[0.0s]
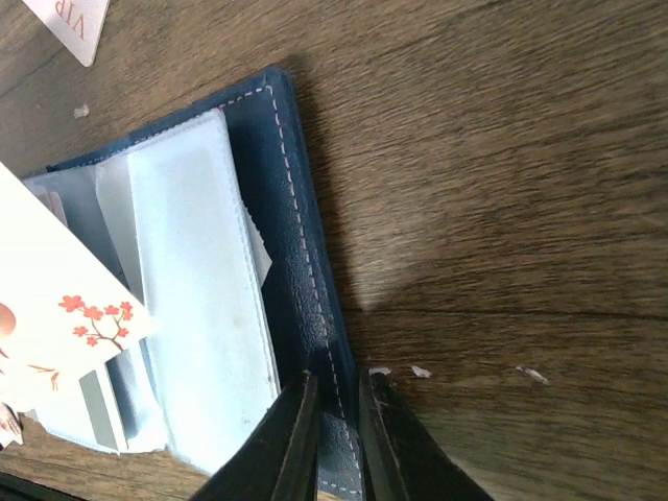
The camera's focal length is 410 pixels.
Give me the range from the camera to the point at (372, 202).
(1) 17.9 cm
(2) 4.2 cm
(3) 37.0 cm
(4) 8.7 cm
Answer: 4
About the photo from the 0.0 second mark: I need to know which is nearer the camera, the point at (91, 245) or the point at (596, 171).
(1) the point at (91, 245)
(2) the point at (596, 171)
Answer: 2
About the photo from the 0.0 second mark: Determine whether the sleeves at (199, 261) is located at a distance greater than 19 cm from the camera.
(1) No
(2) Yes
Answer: 1
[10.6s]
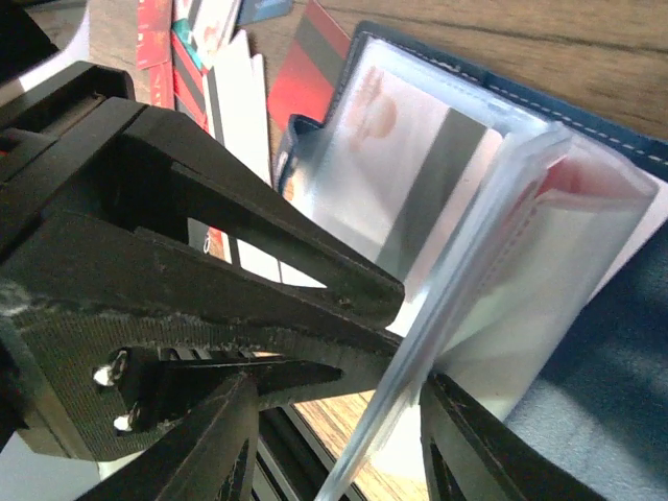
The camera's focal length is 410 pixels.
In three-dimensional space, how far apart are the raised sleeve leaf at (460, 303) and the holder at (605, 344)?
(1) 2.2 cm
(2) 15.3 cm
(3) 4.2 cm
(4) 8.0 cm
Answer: 3
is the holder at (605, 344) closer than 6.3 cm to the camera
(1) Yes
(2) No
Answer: 2
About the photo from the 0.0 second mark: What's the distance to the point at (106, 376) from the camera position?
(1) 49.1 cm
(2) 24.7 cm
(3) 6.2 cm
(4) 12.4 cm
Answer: 4
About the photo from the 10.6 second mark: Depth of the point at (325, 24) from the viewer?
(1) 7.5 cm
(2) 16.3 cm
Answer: 2
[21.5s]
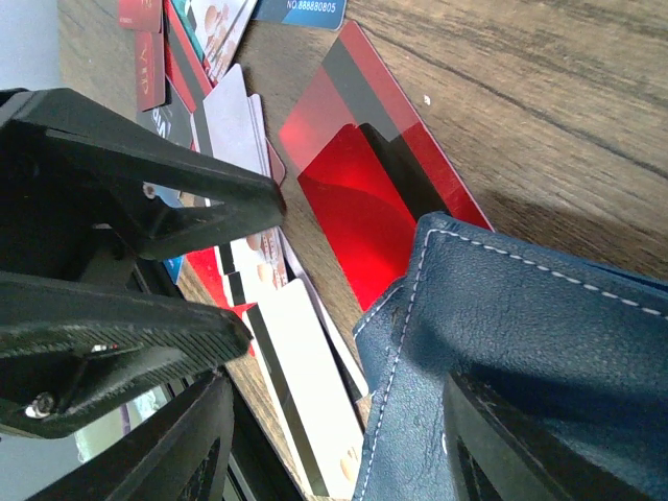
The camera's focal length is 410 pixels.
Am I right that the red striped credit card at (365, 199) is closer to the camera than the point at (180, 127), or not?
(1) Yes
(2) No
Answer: 1
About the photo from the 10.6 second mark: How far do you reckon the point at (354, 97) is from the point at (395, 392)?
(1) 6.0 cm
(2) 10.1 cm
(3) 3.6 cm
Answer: 2
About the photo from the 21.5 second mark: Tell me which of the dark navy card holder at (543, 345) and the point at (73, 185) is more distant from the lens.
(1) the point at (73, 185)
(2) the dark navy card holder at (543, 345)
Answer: 1
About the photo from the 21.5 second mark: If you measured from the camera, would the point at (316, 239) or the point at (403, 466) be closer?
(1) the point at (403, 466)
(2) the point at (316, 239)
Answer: 1
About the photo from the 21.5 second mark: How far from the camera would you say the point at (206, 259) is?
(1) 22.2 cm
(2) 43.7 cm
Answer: 1
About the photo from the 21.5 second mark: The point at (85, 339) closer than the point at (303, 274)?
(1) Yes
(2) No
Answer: 1
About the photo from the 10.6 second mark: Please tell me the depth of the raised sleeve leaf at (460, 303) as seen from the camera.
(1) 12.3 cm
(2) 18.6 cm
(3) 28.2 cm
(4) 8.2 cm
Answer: 4
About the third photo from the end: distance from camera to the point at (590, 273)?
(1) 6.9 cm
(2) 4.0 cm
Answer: 1
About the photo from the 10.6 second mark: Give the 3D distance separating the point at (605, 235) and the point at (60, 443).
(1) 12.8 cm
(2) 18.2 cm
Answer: 1
